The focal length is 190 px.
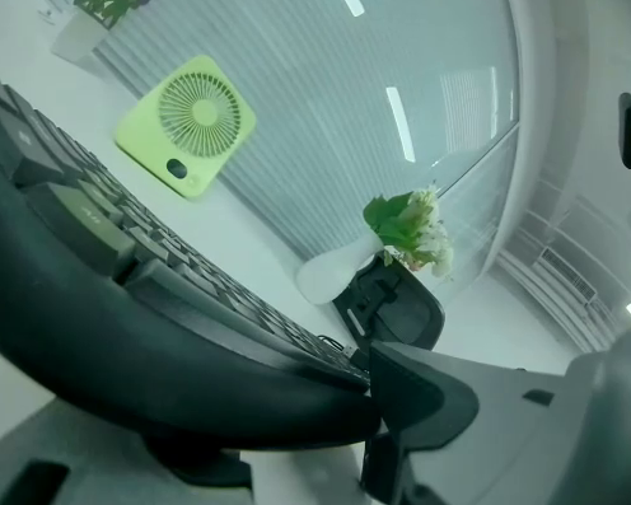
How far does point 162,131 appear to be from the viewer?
0.15m

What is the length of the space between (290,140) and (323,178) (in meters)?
0.15

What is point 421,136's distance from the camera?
0.57 m

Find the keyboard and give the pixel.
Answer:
(85, 269)

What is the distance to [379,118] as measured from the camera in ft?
1.58

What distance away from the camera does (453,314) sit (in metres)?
2.30

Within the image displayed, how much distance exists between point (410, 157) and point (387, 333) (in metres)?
0.58

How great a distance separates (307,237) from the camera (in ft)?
2.13

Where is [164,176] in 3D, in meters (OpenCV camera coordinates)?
(-0.168, -0.086, 0.172)

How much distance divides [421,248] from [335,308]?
0.35m

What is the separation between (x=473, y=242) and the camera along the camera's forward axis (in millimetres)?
1408

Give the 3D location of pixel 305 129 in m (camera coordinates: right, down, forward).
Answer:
(-0.021, -0.308, 0.431)

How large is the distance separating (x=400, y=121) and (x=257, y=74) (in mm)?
436

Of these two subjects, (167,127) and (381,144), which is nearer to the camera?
(167,127)

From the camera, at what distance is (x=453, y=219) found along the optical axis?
0.99 m

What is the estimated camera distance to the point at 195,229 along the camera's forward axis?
18.7 centimetres

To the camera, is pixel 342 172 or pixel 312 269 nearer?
pixel 312 269

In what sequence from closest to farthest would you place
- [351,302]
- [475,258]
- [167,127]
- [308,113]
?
1. [167,127]
2. [308,113]
3. [351,302]
4. [475,258]
